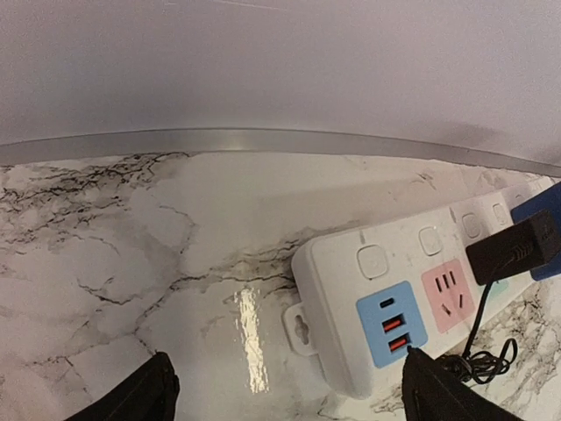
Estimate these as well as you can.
Input: If the black adapter at pixel (527, 246) slid into the white power strip at pixel (388, 287), which way would the white power strip at pixel (388, 287) get knocked from the camera's view, left or right?
Output: Left.
Input: Were the white power strip at pixel (388, 287) dragged directly toward the gripper, would it drift left or right in this view?
Output: Left.
